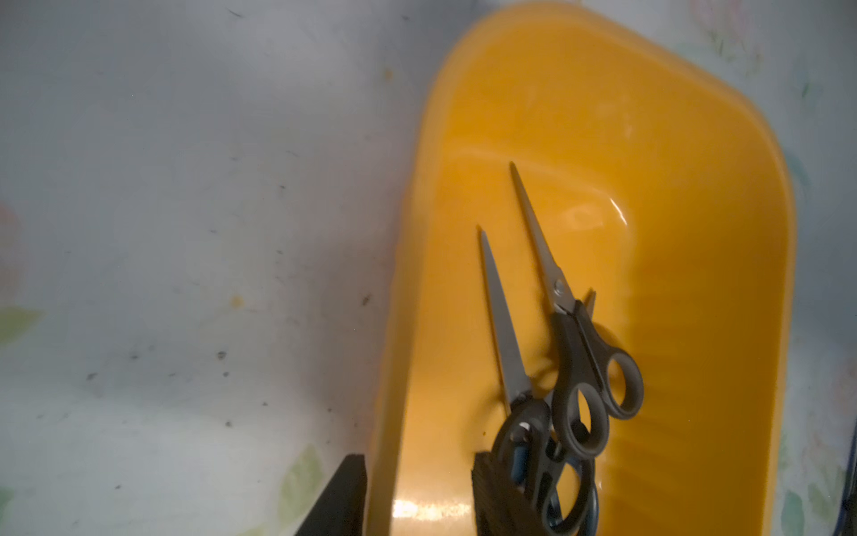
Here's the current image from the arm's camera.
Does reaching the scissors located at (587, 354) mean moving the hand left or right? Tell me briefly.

Looks like right.

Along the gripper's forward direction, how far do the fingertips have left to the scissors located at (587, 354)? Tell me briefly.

Still 5.7 cm.

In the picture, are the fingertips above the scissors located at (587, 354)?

No.

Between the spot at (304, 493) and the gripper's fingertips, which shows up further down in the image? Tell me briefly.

The spot at (304, 493) is further down in the image.

